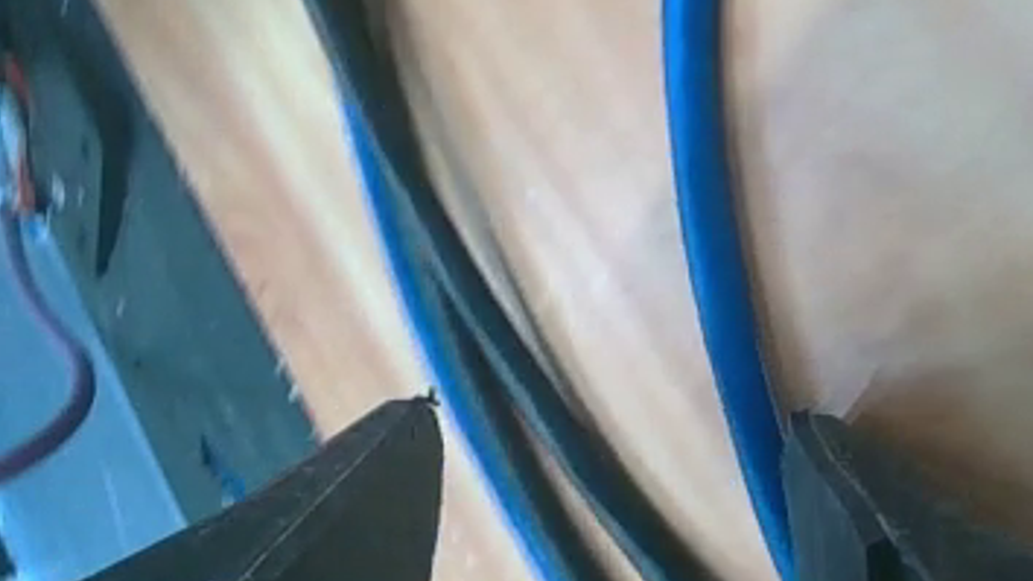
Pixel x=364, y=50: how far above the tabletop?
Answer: 0.0 in
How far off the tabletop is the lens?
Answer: 3.9 in
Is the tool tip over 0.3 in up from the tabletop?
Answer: Yes
